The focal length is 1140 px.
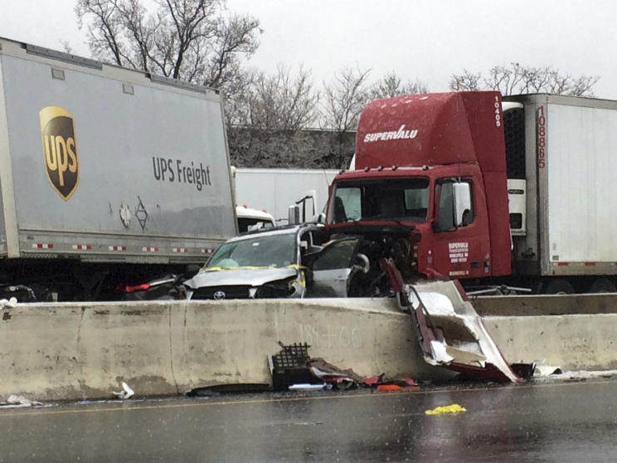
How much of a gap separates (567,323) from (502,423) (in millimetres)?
4507

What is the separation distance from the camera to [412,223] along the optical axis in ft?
56.4

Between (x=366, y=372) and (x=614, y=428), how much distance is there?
3.54m

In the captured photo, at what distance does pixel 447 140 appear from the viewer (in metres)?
18.4

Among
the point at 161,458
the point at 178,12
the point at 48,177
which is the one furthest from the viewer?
the point at 178,12

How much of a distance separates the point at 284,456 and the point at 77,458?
1362mm

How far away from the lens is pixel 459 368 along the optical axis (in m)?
11.8

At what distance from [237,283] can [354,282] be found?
1.76m

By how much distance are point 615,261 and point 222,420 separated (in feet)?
46.6

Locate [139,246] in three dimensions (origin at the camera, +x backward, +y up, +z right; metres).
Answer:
(-18.20, -0.23, -2.69)

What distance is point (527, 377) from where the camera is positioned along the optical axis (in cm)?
1230

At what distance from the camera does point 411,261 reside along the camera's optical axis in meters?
16.9

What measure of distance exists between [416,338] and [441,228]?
532 centimetres

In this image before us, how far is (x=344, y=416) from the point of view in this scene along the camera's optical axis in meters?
9.51

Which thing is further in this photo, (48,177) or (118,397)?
(48,177)

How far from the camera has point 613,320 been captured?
13.6 metres

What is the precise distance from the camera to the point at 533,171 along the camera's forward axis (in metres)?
20.3

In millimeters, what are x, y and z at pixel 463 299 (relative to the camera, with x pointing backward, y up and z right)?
(-12866, -759, 1746)

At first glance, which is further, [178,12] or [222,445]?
[178,12]

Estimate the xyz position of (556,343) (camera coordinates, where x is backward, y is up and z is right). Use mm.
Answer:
(-13156, -1290, 2851)

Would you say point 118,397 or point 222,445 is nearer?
point 222,445

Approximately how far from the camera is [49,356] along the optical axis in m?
10.5

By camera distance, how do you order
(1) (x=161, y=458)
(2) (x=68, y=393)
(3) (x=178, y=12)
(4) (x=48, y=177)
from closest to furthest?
(1) (x=161, y=458), (2) (x=68, y=393), (4) (x=48, y=177), (3) (x=178, y=12)
